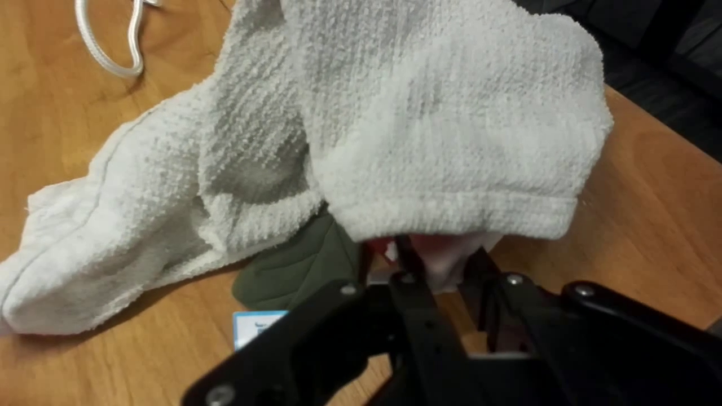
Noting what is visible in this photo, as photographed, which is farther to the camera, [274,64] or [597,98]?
[274,64]

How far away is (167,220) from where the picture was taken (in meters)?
0.194

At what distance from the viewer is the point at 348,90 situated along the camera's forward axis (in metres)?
0.142

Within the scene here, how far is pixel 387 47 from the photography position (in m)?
0.141

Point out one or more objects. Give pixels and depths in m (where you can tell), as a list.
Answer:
- thick white rope (119, 70)
- stitched green leaf (305, 264): 0.199 m
- radish (375, 248)

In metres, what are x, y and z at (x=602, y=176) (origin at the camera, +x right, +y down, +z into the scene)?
(0.120, -0.015, 0.208)

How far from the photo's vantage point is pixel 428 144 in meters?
0.135

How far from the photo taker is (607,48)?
126.4 centimetres

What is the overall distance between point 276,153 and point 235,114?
0.95 inches

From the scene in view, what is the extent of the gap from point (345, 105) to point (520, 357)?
0.309 feet

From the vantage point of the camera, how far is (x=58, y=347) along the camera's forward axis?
21.4 cm

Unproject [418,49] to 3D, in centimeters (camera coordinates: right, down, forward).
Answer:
(1.9, -5.4, 14.3)

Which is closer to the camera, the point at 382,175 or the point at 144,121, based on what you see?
the point at 382,175

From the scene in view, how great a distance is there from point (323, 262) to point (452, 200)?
85mm

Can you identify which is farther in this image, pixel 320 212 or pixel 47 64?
pixel 47 64

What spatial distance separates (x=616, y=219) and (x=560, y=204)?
84 mm

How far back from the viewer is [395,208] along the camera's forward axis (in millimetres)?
133

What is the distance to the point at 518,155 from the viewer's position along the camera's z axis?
0.135 metres
